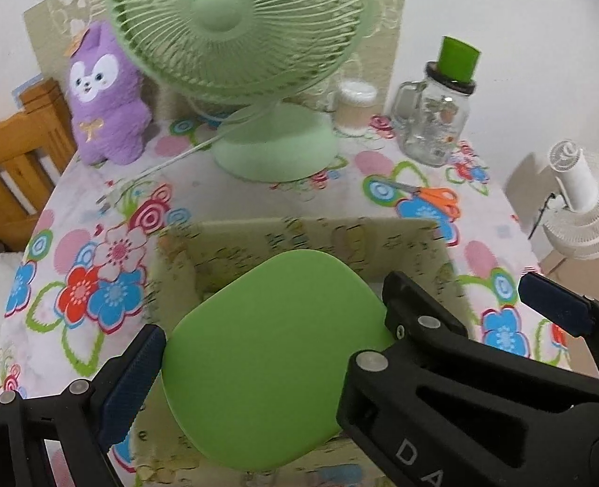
lens-to-patterned storage box at (299, 238) distance: 0.192 metres
estimated depth of the flat green rounded-square plate at (276, 360): 0.097 metres
distance camera to the surface at (115, 465): 0.152 metres
the surface at (227, 217) depth: 0.308 metres
distance camera to the surface at (348, 20): 0.167 metres
the surface at (459, 261) depth value: 0.294 metres
